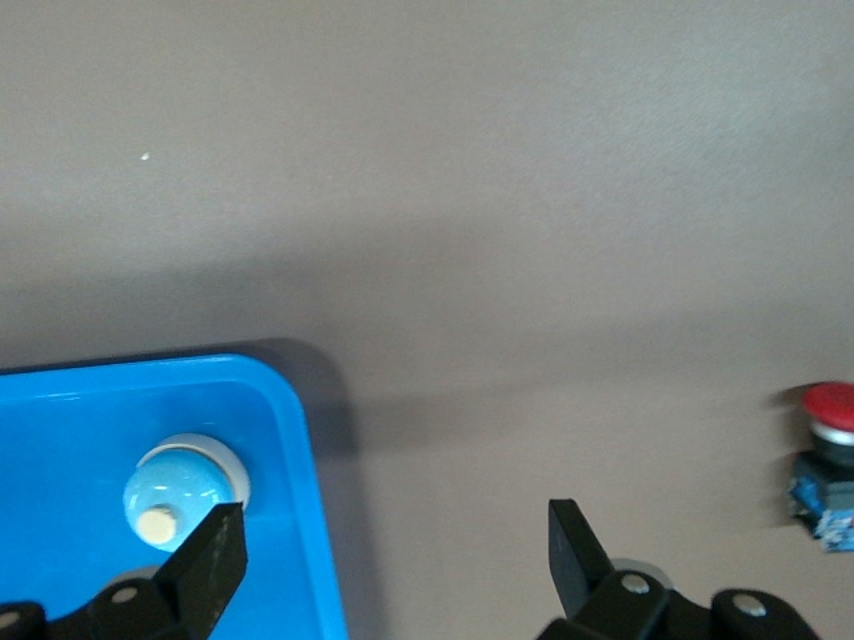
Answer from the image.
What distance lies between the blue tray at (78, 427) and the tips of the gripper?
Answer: 242 millimetres
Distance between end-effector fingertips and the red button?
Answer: 219 millimetres
